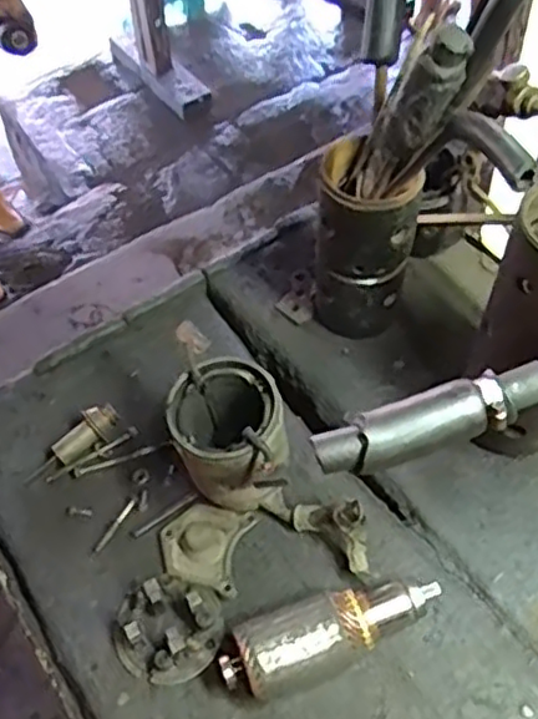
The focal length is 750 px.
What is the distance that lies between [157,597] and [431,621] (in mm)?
203

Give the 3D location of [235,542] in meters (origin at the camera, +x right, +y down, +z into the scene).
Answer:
(-0.027, 0.147, 0.605)

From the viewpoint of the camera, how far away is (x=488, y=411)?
37.4 cm

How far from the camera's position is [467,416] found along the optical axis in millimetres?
376

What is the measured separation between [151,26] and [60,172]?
2.047ft

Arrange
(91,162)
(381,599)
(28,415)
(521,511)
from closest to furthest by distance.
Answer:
(381,599)
(521,511)
(28,415)
(91,162)

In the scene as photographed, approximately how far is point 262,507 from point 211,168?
7.074ft

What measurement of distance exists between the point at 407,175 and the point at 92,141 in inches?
91.52

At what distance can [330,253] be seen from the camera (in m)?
0.613

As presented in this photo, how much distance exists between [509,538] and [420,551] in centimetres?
6.9

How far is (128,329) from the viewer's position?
72.8 centimetres

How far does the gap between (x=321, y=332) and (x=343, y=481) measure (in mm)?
153

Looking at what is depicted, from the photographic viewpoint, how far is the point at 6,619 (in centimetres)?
152.1

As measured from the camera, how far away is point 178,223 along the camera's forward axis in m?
2.082

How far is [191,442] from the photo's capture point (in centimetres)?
53.5

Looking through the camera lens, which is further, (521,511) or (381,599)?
(521,511)

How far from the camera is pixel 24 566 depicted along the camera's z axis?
61.3 cm

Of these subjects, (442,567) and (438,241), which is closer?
(442,567)

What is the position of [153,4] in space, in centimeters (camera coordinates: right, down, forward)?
(-41.1, -126.8, 264.9)

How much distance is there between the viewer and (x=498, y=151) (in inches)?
16.28

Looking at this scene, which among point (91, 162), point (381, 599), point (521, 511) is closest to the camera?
point (381, 599)

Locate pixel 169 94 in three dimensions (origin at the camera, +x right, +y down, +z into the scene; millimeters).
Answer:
(-365, -978, 2742)

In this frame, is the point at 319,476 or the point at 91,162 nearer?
the point at 319,476
